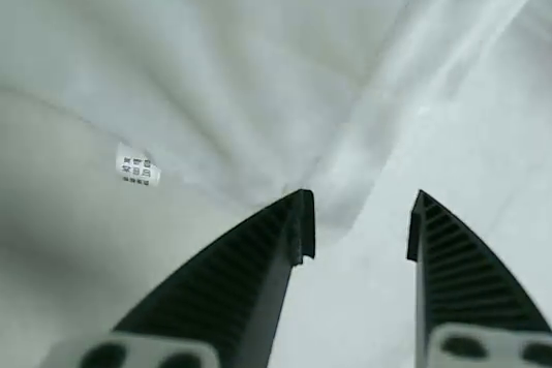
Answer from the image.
Measure longest side of the small label. (in meters) Leave out the unit. -> 0.02
Please tell me the depth of the small label as seen from the camera. (in meters) Leave out the unit. -> 0.18
